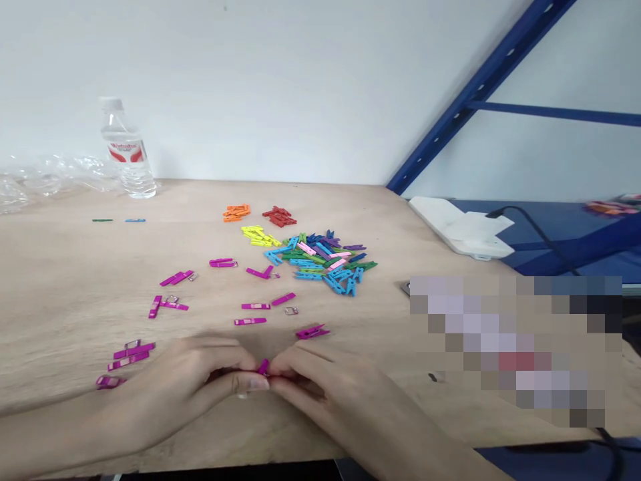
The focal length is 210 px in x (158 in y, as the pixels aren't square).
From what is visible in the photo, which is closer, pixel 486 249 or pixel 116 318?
pixel 116 318

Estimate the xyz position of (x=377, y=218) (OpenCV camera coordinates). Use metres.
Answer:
(0.110, -0.063, 0.539)

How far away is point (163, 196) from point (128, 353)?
0.387 m

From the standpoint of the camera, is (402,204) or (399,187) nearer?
(402,204)

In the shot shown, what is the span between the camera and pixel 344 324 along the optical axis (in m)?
0.284

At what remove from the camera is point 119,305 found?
19.1cm

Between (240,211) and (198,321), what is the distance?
0.917ft

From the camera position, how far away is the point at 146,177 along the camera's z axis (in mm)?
324

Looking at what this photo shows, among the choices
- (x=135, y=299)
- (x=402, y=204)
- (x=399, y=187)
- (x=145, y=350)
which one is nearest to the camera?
(x=145, y=350)

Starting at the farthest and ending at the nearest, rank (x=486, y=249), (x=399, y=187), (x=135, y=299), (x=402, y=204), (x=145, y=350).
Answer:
(x=399, y=187) → (x=402, y=204) → (x=486, y=249) → (x=135, y=299) → (x=145, y=350)

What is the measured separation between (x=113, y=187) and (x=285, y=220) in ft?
1.277

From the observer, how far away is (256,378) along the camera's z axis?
170 millimetres

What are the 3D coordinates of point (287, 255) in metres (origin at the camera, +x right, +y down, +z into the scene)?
(-0.051, 0.031, 0.346)

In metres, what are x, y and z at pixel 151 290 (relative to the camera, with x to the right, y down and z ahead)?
(-0.207, 0.087, 0.220)

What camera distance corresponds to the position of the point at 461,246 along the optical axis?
1.627 feet

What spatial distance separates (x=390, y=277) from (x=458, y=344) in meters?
0.111

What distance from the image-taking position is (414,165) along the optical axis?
2.260 ft

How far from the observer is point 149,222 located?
304 millimetres

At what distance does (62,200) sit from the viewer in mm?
266

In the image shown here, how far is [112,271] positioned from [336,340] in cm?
30.4

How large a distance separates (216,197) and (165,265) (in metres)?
0.254

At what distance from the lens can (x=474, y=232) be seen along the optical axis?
1.574ft

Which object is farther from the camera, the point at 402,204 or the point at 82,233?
the point at 402,204
